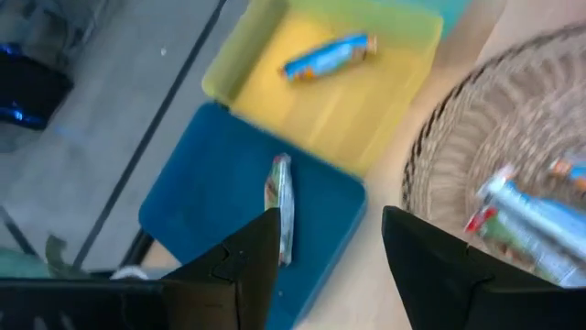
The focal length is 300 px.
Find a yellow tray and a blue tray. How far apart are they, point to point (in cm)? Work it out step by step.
Yellow tray: at (336, 113), depth ≈ 38.9 cm
Blue tray: at (204, 201), depth ≈ 42.8 cm
Difference in the image plane ≈ 22.0 cm
Depth difference = 42.8 - 38.9 = 3.9 cm
Distance = sqrt(difference in the image plane^2 + depth difference^2) = sqrt(22.0^2 + 3.9^2) = 22.3 cm
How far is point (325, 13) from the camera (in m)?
0.408
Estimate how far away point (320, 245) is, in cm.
35.2
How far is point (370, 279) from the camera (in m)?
0.323
